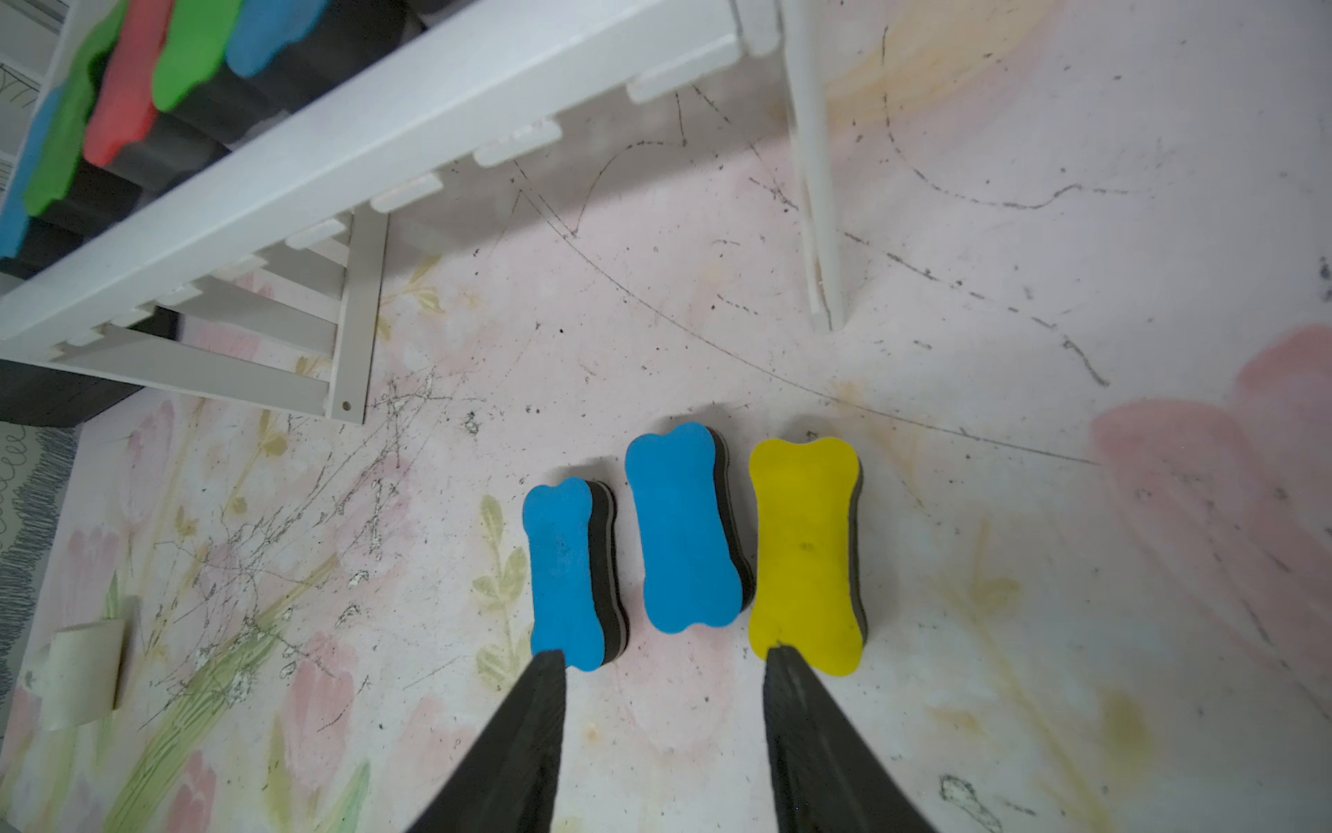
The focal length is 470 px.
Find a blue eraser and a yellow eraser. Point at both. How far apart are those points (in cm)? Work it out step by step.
Blue eraser: at (569, 569), depth ≈ 19.3 cm
Yellow eraser: at (803, 556), depth ≈ 15.6 cm
Difference in the image plane ≈ 8.7 cm
Depth difference = 19.3 - 15.6 = 3.7 cm
Straight-line distance = sqrt(difference in the image plane^2 + depth difference^2) = sqrt(8.7^2 + 3.7^2) = 9.5 cm
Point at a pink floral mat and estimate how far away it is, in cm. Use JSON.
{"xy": [1009, 289], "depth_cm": 16.6}
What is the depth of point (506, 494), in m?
0.24
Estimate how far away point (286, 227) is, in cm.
11.0
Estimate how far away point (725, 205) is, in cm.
22.0
